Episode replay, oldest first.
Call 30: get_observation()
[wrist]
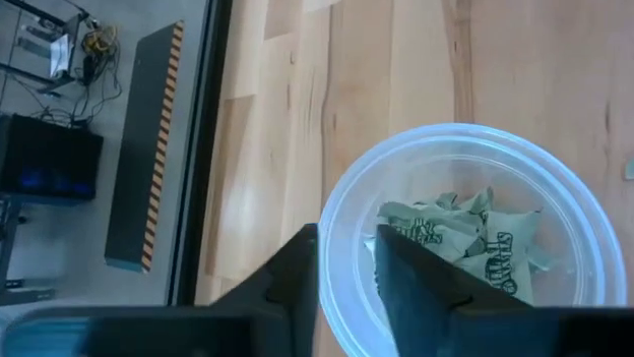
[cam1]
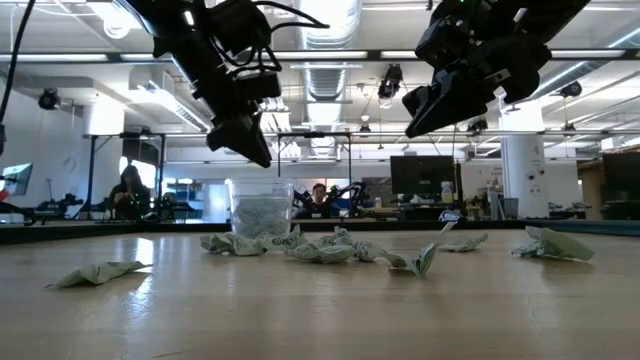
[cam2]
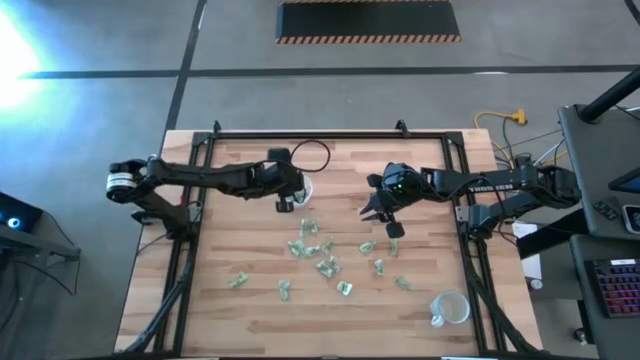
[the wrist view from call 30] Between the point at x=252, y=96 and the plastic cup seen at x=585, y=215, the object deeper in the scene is the point at x=252, y=96.
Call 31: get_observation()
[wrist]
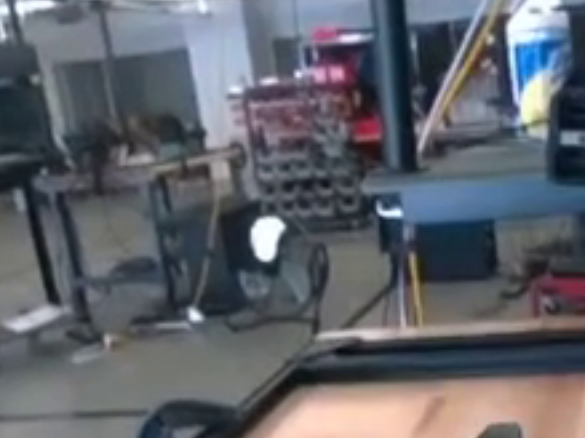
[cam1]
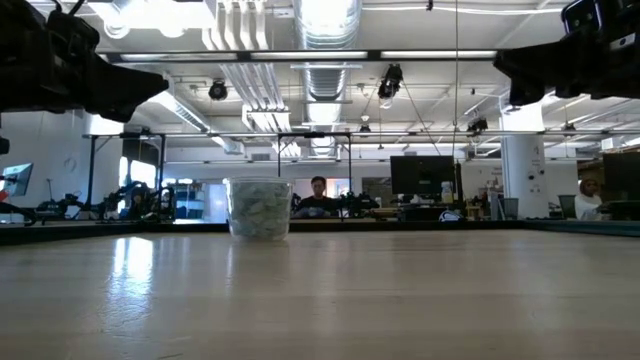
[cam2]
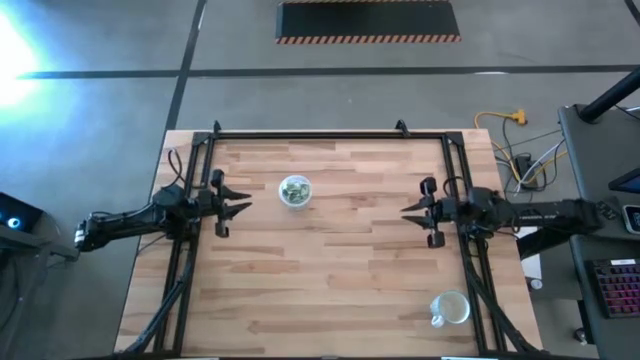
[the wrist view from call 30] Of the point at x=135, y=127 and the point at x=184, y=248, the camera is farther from the point at x=135, y=127.
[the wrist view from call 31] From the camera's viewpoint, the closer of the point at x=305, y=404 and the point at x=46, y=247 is the point at x=305, y=404.
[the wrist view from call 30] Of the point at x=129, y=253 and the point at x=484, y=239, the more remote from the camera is the point at x=129, y=253.
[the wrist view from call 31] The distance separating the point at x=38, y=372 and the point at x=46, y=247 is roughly 0.843 meters.
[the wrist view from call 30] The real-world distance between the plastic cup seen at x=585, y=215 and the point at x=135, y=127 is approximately 2.278 meters.
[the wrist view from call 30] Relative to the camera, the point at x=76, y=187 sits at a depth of 2.093 meters.
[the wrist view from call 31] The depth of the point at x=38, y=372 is 3.167 meters.
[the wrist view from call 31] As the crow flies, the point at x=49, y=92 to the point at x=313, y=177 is 1.194 meters.
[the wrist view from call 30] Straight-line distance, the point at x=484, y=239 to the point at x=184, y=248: 0.256 meters.
